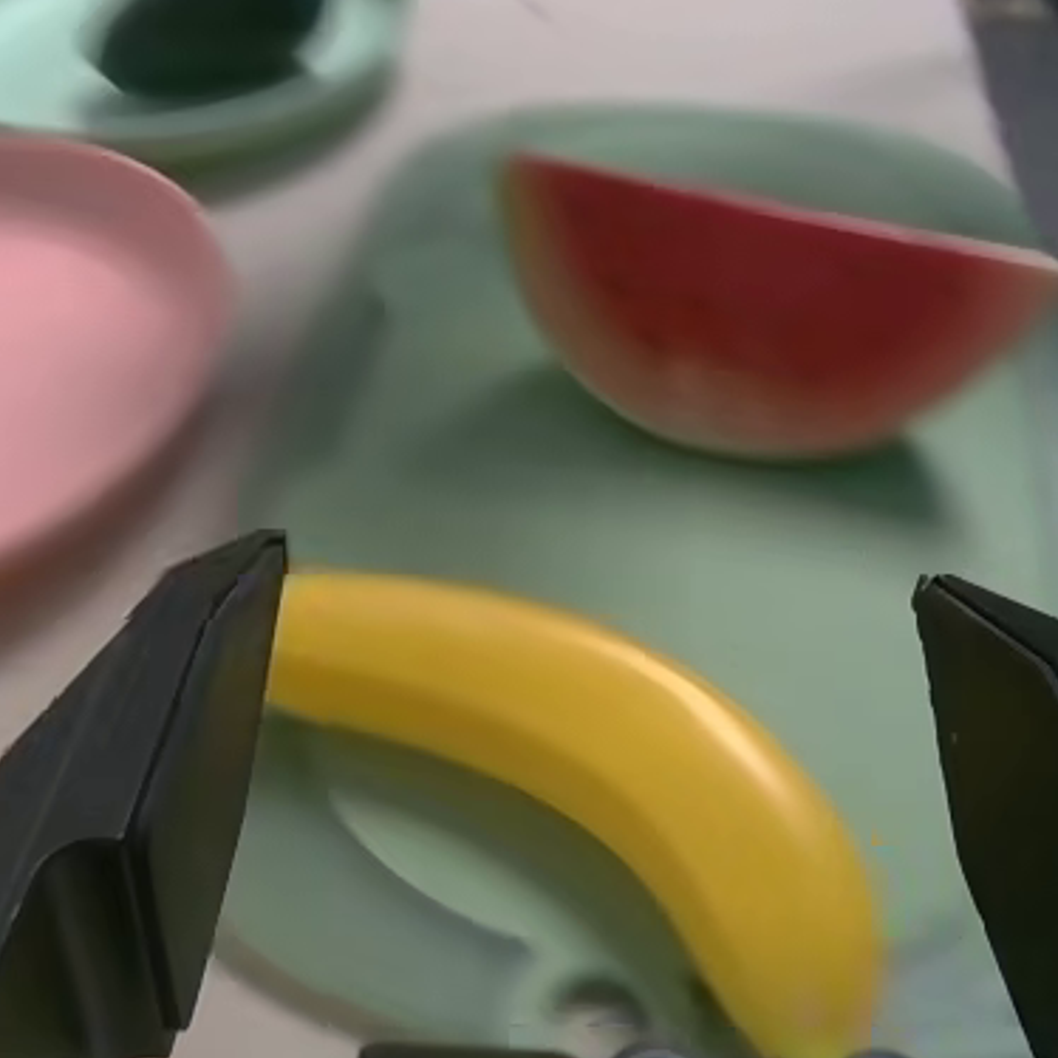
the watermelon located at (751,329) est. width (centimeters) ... 6
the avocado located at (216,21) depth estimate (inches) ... 15
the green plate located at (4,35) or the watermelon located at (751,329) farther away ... green plate
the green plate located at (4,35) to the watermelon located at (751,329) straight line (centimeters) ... 35
